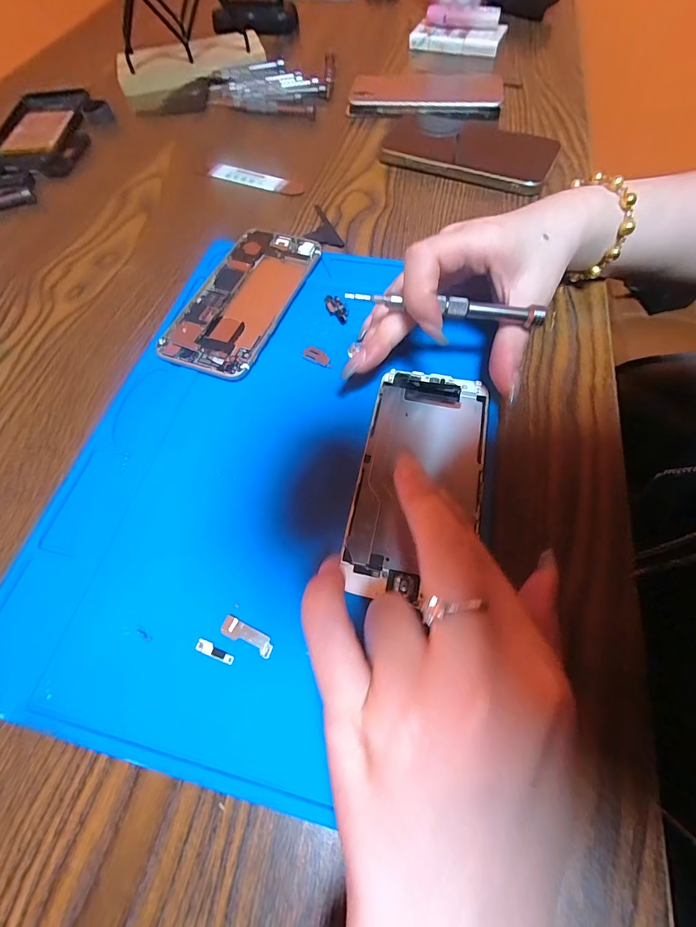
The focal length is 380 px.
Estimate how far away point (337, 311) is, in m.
0.262
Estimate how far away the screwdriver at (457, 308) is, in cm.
20.0
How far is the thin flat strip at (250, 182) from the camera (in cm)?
34.9
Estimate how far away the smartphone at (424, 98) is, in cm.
39.2
